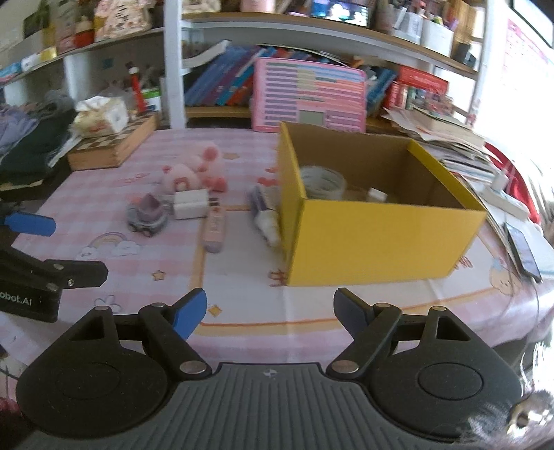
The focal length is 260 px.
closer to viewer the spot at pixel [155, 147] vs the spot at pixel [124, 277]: spot at pixel [124, 277]
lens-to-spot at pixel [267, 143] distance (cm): 59.1
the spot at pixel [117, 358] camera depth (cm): 5.2
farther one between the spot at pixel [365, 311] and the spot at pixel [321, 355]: spot at pixel [321, 355]
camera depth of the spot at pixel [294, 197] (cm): 24.8
